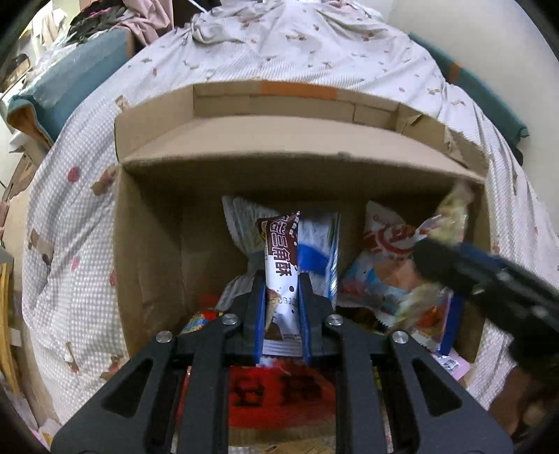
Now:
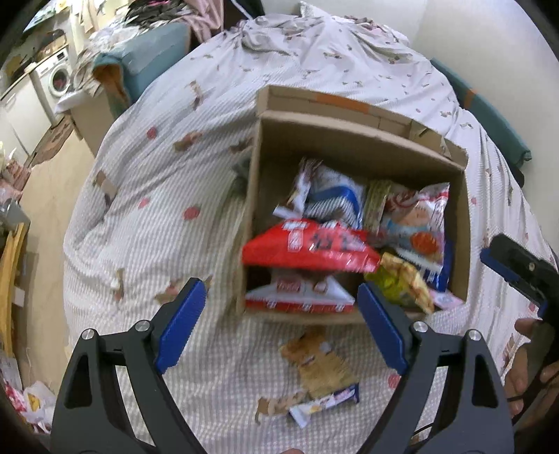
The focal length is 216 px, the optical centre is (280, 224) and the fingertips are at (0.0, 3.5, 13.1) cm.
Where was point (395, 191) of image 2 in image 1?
[382, 219]
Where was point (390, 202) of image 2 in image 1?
[373, 239]
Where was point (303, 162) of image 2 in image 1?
[226, 207]
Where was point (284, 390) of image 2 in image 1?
out of view
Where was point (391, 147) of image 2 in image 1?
[367, 165]
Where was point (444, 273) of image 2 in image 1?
[449, 333]
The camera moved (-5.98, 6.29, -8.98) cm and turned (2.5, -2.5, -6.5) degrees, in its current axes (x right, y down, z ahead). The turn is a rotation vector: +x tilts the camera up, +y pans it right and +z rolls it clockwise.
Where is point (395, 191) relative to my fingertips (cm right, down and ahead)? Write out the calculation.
Same point in image 1: (382, 219)
Lens distortion: too large to triangulate
Depth by eye ~ 26.9 cm
Right of the camera ~ 16.0 cm
Down from the camera ~ -4.6 cm
Offset = (right, down, depth) - fingertips = (16.0, -4.6, 26.9) - (0.0, 3.5, 13.1) = (16.0, -8.1, 13.8) cm
Would the fingertips close on that exact spot? no
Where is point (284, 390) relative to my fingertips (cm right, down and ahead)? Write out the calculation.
Same point in image 1: out of view, so can't triangulate
Depth by eye ~ 18.6 cm
Right of the camera ~ 0.4 cm
Down from the camera ~ 18.3 cm
Offset = (right, down, depth) - fingertips = (0.4, 18.3, 18.6) - (0.0, 3.5, 13.1) = (0.4, 14.8, 5.5) cm
Would the fingertips close on that exact spot? no
